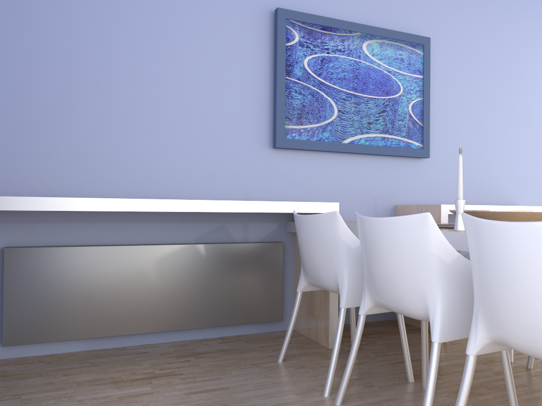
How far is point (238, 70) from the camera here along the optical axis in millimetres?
2977

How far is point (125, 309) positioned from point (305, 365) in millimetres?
1037

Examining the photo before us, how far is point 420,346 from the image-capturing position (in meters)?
2.76

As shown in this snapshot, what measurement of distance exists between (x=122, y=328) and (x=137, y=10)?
1828mm

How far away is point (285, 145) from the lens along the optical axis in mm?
3025

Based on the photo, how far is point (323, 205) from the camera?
268 cm

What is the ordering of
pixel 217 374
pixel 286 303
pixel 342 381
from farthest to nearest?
pixel 286 303 → pixel 217 374 → pixel 342 381

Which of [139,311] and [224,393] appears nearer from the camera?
[224,393]

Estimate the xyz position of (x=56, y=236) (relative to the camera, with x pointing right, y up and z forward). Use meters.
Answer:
(-1.16, -0.18, 2.55)

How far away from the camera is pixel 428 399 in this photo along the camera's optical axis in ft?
4.95

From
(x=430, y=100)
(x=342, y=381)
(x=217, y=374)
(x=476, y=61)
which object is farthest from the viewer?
(x=476, y=61)

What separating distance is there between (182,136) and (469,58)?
243 centimetres

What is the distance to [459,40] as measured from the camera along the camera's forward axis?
3713 millimetres

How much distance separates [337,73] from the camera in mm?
3187

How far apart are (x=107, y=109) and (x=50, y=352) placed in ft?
4.50

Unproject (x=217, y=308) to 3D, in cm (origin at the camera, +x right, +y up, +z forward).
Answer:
(-32, -64, 283)

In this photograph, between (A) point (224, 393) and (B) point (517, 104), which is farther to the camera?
(B) point (517, 104)

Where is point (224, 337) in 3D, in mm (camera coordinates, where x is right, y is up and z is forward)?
(-286, -833, 2902)

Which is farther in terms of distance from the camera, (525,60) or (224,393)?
(525,60)

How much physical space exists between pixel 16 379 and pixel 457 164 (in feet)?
10.7

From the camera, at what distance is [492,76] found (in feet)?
12.6

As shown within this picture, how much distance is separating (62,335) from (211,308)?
2.69 feet

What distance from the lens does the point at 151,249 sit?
2.67 meters
